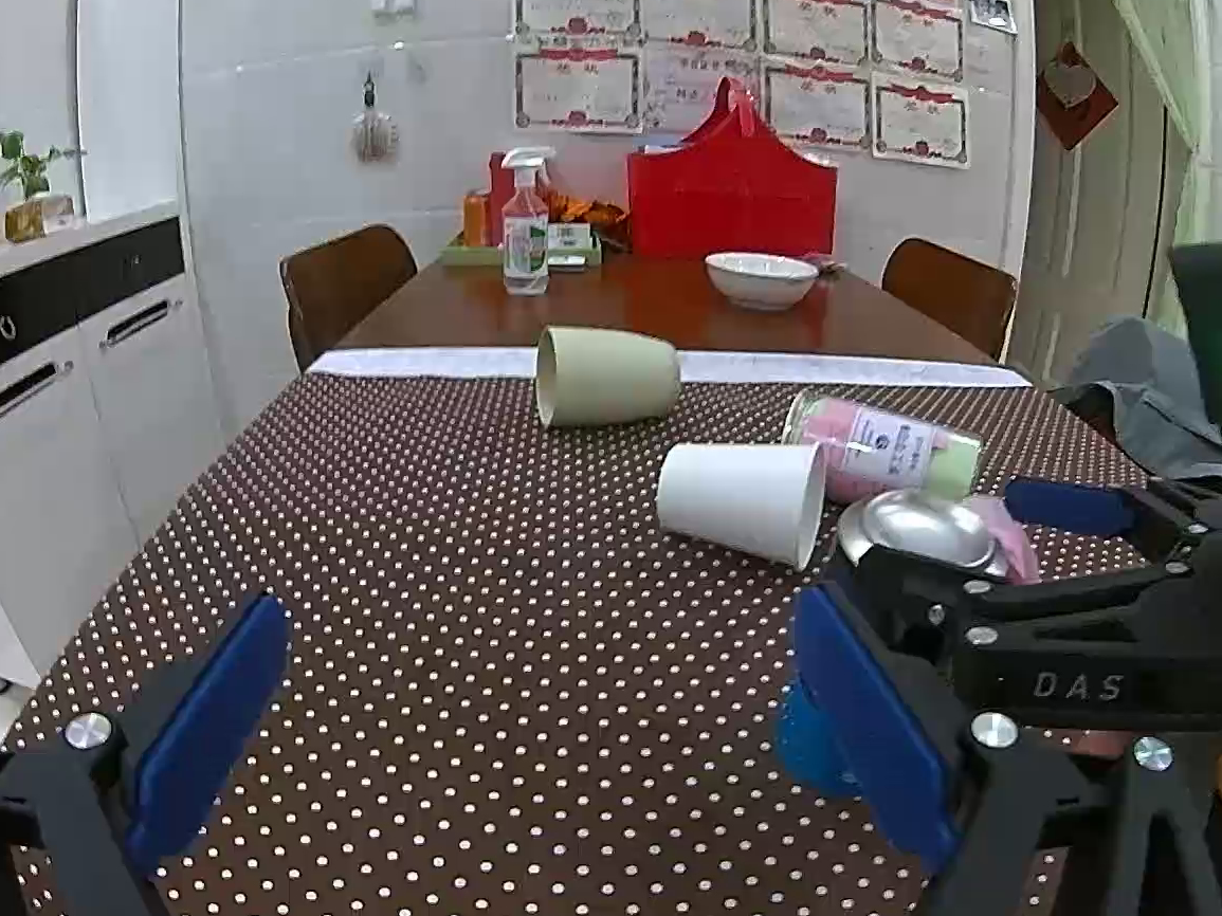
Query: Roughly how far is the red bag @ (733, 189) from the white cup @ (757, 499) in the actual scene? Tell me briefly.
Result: From the red bag @ (733, 189) to the white cup @ (757, 499) it is 99.1 cm.
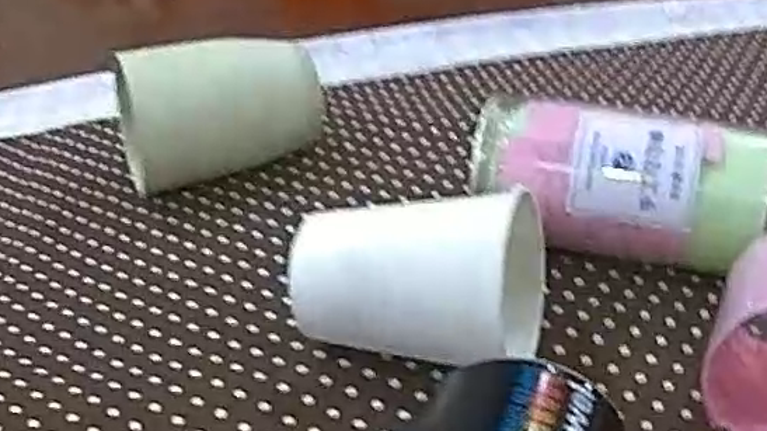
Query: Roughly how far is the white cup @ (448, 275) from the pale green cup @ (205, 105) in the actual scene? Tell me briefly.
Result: From the white cup @ (448, 275) to the pale green cup @ (205, 105) it is 19.5 cm.
